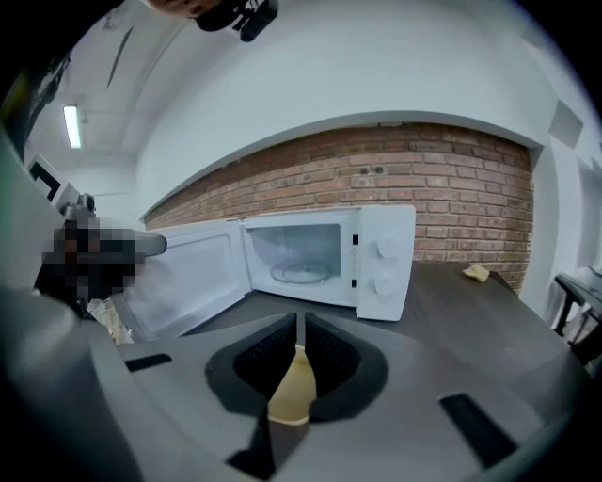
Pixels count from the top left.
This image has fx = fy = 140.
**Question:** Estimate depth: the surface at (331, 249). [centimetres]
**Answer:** 55.9 cm or so.

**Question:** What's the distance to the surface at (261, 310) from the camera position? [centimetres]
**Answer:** The camera is 35.6 cm from the surface at (261, 310).

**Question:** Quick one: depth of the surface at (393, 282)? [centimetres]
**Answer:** Looks like 23.5 cm.

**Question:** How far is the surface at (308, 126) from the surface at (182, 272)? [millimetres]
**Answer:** That's roughly 717 mm.

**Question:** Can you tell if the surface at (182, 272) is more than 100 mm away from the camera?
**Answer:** Yes

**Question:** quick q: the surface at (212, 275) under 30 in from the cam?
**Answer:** Yes

